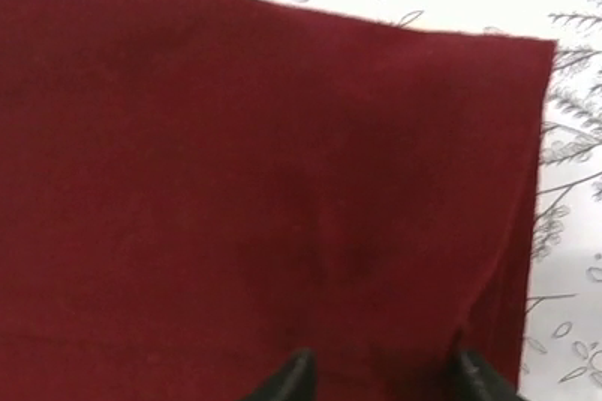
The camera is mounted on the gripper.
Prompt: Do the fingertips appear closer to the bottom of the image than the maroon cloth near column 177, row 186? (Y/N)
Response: Y

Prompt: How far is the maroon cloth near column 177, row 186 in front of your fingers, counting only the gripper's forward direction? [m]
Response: 0.049

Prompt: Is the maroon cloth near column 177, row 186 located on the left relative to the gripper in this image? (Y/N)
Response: Y

